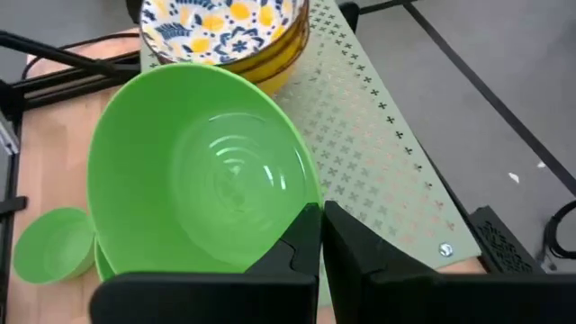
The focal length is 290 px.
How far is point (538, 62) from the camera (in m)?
1.817
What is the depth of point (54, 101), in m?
0.641
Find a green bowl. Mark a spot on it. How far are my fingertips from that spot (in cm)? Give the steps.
Where the fingertips would meet: pixel (318, 211), depth ≈ 10.9 cm
Green bowl: pixel (55, 248), depth ≈ 48.2 cm
Forward = object depth - fingertip depth = 48.2 - 10.9 = 37.3 cm
Right of the fingertips ≈ -40.6 cm
Down from the fingertips ≈ 12.8 cm
Distance = √(forward² + right² + down²) = √(37.3² + (-40.6)² + 12.8²) = 56.6 cm
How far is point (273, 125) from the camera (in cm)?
14.0
